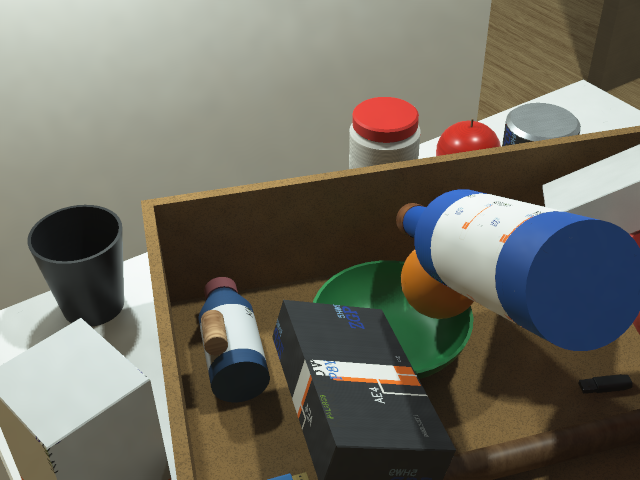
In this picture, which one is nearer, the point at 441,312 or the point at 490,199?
the point at 490,199

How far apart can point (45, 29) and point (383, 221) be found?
415mm

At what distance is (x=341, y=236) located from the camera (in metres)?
0.810

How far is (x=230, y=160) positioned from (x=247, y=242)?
1.208 feet

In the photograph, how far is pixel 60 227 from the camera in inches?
31.05

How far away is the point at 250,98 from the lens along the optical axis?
1.097 metres

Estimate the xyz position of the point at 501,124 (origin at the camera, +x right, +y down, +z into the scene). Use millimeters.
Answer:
(225, -143, 1053)

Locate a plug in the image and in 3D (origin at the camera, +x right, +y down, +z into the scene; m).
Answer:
(606,384), at (0.242, 0.122, 0.715)

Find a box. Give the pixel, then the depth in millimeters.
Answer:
(358, 395), 592 millimeters

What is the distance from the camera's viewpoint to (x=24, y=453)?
0.511m

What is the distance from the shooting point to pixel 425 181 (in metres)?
0.792

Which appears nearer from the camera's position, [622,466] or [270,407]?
[622,466]

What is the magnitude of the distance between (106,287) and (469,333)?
325mm

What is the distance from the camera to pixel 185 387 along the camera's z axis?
2.396ft

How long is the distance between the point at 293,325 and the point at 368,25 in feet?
2.013

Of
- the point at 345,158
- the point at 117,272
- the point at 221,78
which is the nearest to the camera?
the point at 117,272

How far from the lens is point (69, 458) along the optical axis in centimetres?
47.5

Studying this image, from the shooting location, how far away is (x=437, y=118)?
4.340 ft

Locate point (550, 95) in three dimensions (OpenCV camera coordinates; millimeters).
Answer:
(301, -188, 1105)
